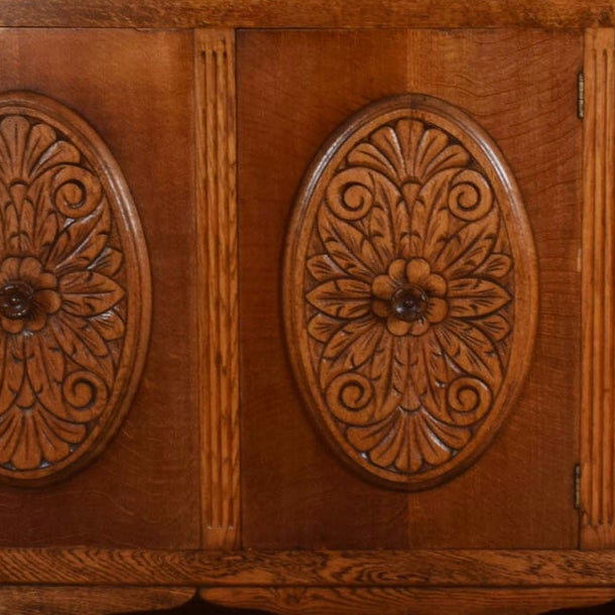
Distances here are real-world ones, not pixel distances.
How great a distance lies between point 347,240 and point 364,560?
350 mm

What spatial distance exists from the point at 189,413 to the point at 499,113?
456 mm

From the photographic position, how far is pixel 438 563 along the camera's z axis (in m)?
1.79

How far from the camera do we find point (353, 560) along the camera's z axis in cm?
179

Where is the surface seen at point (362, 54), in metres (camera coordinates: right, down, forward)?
(0.06, -0.26, 1.69)

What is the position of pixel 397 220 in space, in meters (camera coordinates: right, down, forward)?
(0.09, -0.09, 1.71)

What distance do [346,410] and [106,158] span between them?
1.19 feet

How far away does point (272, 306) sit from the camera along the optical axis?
5.73 feet

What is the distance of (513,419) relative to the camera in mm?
1751

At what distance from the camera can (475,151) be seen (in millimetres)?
1695

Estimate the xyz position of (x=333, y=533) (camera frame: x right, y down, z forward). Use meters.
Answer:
(0.03, 0.24, 1.79)

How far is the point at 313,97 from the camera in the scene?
170cm

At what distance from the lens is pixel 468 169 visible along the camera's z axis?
170 cm

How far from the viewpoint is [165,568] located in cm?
181

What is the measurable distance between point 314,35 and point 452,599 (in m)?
0.62

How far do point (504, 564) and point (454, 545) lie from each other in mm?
58

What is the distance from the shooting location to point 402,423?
5.72 ft

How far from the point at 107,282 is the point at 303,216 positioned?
0.72 feet
